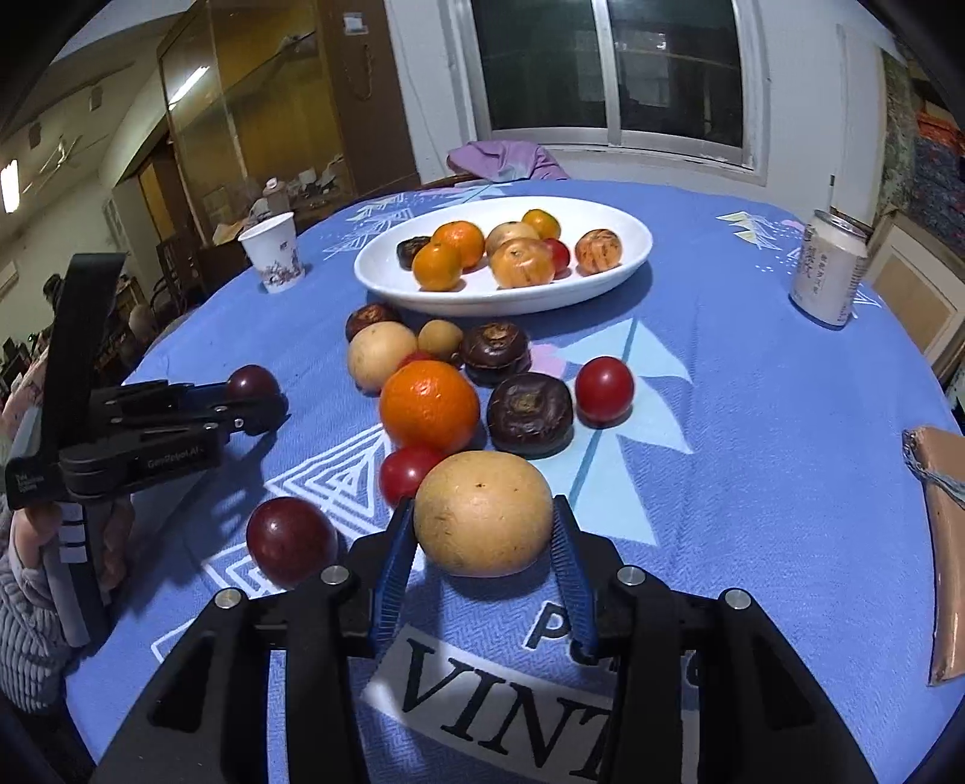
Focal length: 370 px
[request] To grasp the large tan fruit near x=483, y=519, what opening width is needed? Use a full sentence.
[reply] Edge to edge, the large tan fruit near x=483, y=519 spans 1.7 in.
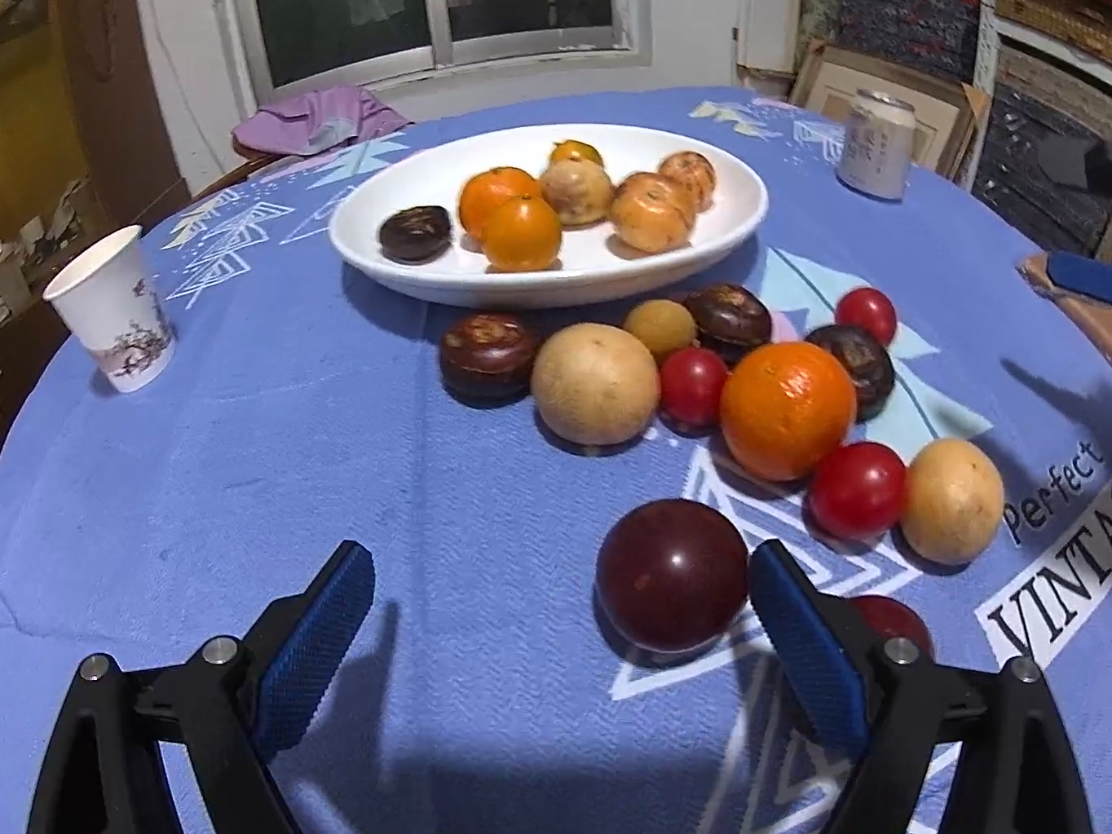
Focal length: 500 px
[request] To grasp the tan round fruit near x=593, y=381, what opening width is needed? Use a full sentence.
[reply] Edge to edge, the tan round fruit near x=593, y=381 spans 1.7 in.
